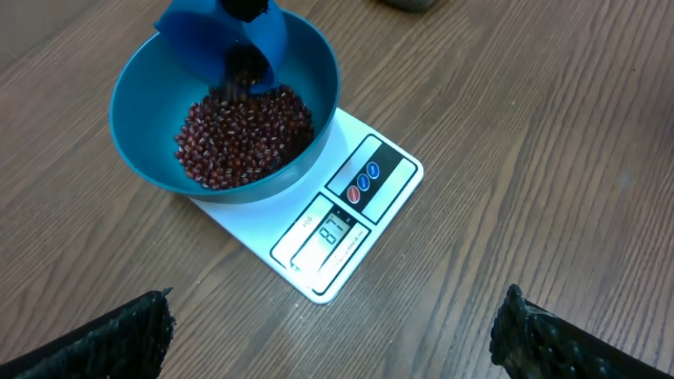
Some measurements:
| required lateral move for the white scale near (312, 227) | left |
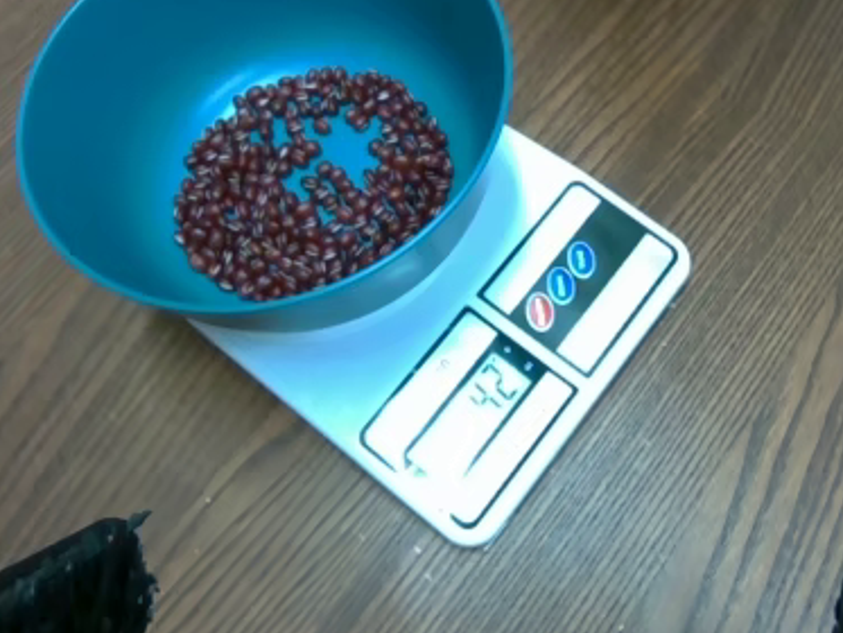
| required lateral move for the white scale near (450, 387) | left |
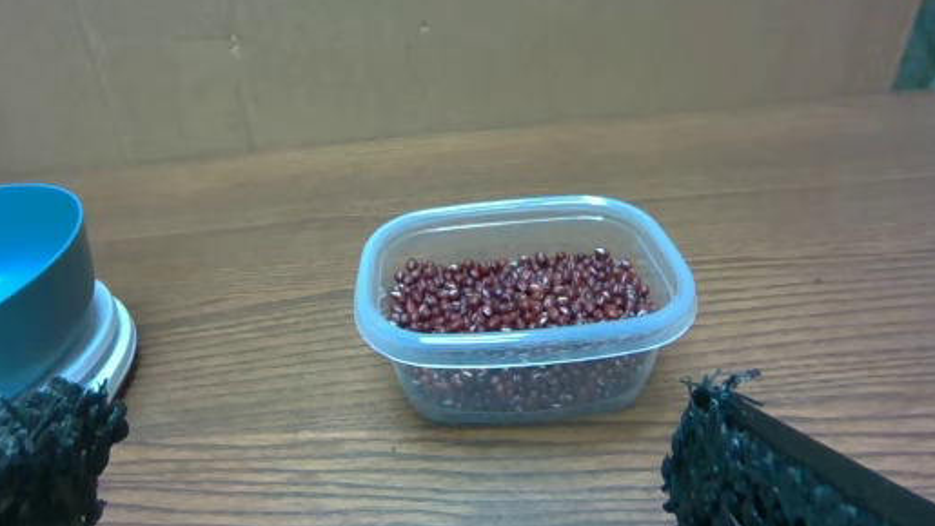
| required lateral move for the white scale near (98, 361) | left |
